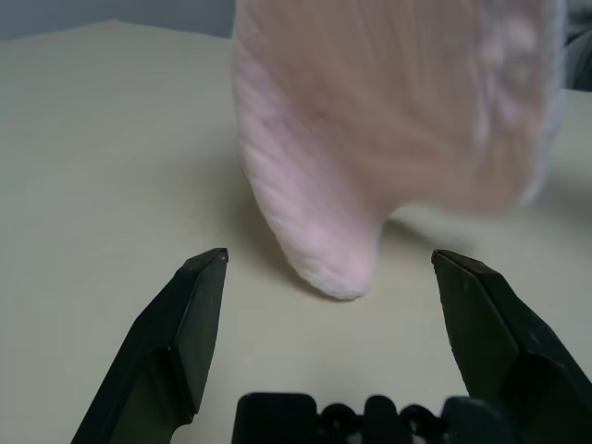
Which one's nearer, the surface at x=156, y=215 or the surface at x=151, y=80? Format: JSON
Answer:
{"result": "surface at x=156, y=215"}
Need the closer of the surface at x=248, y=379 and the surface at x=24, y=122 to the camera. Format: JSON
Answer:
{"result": "surface at x=248, y=379"}
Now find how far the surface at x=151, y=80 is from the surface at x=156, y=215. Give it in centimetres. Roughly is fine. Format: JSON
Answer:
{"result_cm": 40}
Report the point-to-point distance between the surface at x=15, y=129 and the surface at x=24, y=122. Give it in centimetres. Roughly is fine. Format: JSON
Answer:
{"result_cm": 2}
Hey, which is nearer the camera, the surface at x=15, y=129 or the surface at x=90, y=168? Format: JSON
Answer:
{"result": "surface at x=90, y=168"}
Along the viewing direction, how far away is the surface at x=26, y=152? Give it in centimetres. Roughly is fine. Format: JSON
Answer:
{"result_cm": 42}
